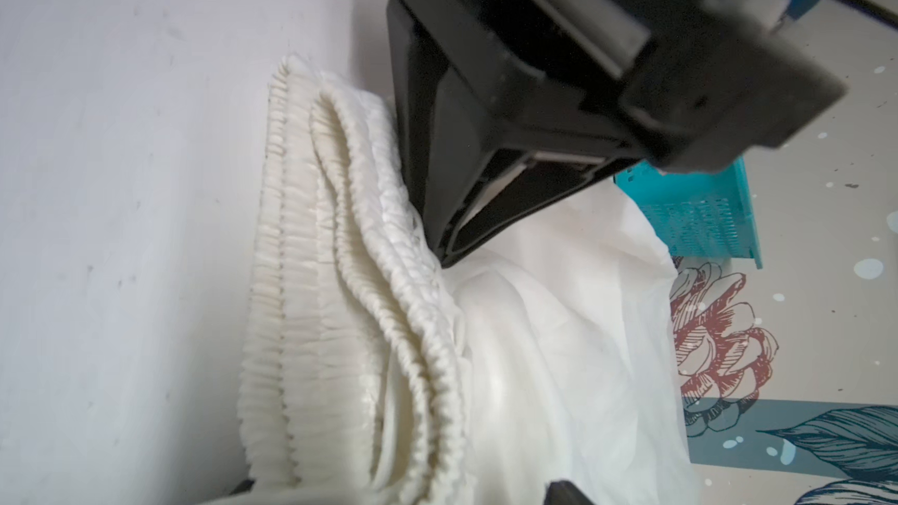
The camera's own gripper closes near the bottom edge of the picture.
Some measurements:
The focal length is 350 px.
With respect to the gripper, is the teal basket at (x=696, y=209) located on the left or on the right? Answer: right
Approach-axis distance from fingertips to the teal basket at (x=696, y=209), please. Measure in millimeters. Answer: ~305 millimeters
